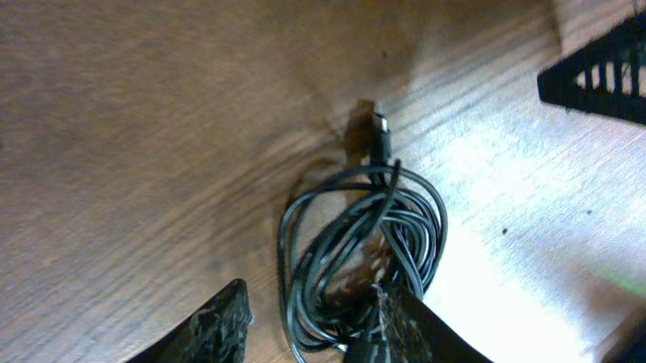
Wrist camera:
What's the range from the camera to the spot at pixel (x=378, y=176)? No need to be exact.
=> 18 cm
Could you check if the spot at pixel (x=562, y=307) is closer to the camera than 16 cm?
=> No
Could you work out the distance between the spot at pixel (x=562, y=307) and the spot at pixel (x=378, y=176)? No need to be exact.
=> 22 cm
